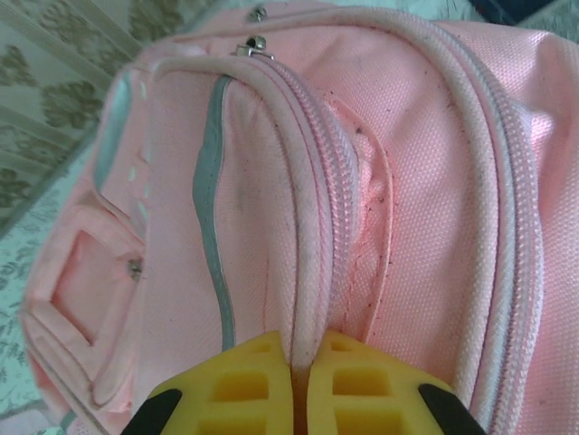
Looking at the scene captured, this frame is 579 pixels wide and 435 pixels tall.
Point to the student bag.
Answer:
(362, 163)

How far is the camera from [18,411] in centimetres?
37.8

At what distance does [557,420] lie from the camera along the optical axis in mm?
85

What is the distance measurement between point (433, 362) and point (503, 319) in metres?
0.019

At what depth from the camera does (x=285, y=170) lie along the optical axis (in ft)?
0.272

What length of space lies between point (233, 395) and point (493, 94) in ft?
0.317

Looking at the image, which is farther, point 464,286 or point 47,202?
point 47,202

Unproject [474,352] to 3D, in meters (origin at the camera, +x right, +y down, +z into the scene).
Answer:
(0.041, 0.030, 0.079)

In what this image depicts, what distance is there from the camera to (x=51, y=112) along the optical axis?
398mm

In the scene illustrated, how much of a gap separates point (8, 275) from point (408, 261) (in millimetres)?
500

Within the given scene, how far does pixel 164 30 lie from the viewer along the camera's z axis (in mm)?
414

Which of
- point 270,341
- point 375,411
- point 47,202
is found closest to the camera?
point 375,411

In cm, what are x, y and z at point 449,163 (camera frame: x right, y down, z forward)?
(4.1, -1.4, 9.2)

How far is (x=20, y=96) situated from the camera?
1.200 feet

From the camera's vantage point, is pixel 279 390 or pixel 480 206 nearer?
pixel 279 390

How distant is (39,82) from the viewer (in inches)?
14.49

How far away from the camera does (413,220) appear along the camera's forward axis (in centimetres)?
9.2

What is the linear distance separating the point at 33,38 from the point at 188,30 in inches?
6.26
